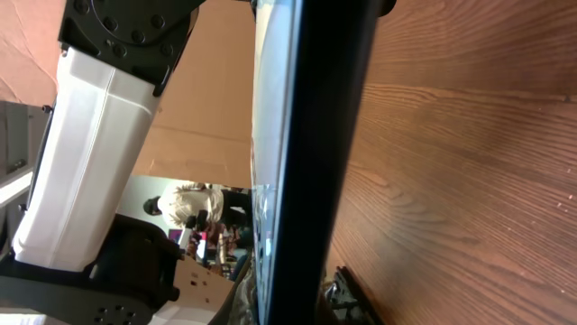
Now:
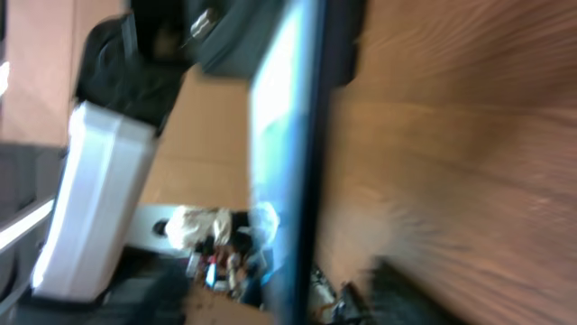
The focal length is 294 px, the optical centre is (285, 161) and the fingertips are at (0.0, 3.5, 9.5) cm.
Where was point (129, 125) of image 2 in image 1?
[123, 79]
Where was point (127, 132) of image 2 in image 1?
[121, 87]
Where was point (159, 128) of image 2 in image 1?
[159, 86]
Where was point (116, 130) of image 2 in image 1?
[109, 84]
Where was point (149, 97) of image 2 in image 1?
[149, 46]
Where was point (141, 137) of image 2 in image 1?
[138, 95]
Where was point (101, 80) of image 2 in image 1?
[93, 21]
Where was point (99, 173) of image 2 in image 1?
[89, 132]
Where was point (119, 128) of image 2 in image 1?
[112, 82]
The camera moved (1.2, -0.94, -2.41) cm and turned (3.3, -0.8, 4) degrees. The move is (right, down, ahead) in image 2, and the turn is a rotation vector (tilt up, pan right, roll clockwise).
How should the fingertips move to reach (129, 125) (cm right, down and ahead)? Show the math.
Same point in image 1: (123, 79)
Lens distortion: small
With the camera's turn undone = (123, 79) rotated by (-3.3, 0.8, -4) degrees = (126, 109)
Parallax in y = 109 - 125 = -16 px
Pixels from centre = 109 - 161 = -52 px
Depth = (focal length * move down - pixels from centre * move ahead) / parallax = (294 * (-0.94) - (-52) * (-2.41)) / (-16) = (-276.36 - 125.32) / (-16) = -401.68 / (-16) = 25.1 cm
Right of the camera ≈ -13.5 cm
Down from the camera ≈ -3.1 cm
From the fingertips = (right, down, depth) - fingertips = (-13.5, -3.1, 25.1) - (0.0, 3.5, 9.5) = (-13.5, -6.6, 15.6) cm
Would closing now pinch that exact spot? no
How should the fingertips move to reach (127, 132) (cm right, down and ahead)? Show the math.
Same point in image 1: (121, 87)
Lens distortion: small
With the camera's turn undone = (121, 87) rotated by (-3.3, 0.8, -4) degrees = (124, 116)
Parallax in y = 116 - 132 = -16 px
Pixels from centre = 116 - 161 = -45 px
Depth = (focal length * move down - pixels from centre * move ahead) / parallax = (294 * (-0.94) - (-45) * (-2.41)) / (-16) = (-276.36 - 108.45) / (-16) = -384.81 / (-16) = 24.1 cm
Right of the camera = (x - centre x) * depth / focal length = (127 - 285) * 24.1 / 294 = -13.0 cm
Down from the camera = (y - centre y) * depth / focal length = (132 - 161) * 24.1 / 294 = -2.4 cm
From the fingertips = (right, down, depth) - fingertips = (-13.0, -2.4, 24.1) - (0.0, 3.5, 9.5) = (-13.0, -5.9, 14.6) cm
Would closing now pinch that exact spot? no
